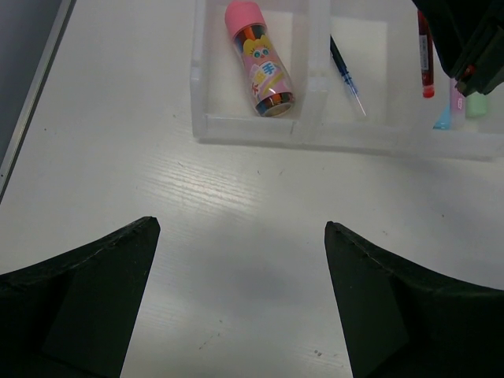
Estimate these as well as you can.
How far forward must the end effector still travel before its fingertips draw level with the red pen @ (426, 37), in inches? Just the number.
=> 6
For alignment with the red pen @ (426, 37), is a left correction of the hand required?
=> no
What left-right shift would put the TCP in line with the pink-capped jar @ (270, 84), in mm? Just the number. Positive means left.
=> -23
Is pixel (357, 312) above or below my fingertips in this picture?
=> below
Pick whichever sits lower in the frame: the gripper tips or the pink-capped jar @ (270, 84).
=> the gripper tips
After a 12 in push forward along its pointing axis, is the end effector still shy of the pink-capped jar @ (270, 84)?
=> no
